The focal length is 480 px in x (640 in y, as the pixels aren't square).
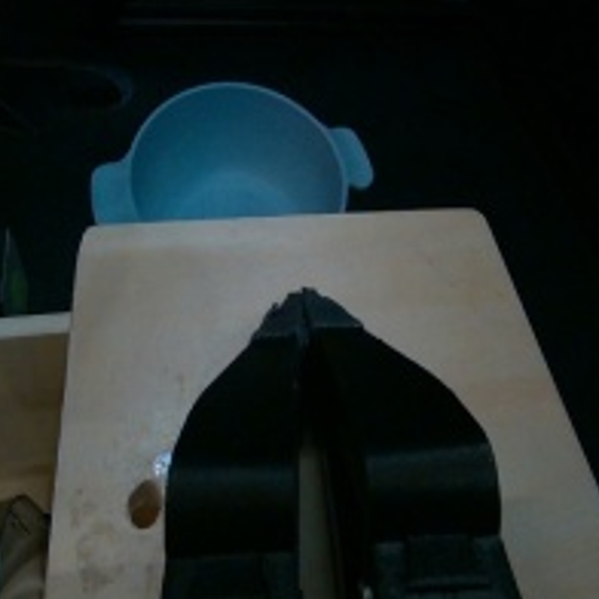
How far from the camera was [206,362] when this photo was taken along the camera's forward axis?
0.148m

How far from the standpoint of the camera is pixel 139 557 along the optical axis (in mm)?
121

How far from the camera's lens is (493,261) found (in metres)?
0.183

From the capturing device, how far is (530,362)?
0.539 feet

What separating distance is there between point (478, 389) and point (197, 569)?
0.111 meters

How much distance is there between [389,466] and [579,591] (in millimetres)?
93

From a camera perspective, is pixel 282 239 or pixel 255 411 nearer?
pixel 255 411

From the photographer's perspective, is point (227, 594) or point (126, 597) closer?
point (227, 594)

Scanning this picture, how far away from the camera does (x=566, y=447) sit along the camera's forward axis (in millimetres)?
152

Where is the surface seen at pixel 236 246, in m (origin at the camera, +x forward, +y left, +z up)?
(0.170, 0.023, 0.014)

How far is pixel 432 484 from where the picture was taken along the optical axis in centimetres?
7.4

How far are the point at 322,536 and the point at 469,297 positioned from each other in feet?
0.276

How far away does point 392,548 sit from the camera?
0.242 ft

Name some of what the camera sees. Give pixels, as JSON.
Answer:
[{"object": "blue-grey bowl", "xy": [233, 160]}]

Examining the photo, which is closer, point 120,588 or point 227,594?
point 227,594

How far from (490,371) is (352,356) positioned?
0.076 metres

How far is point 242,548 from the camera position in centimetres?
7.3

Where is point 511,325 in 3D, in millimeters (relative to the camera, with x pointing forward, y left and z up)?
(170, -74, -7)
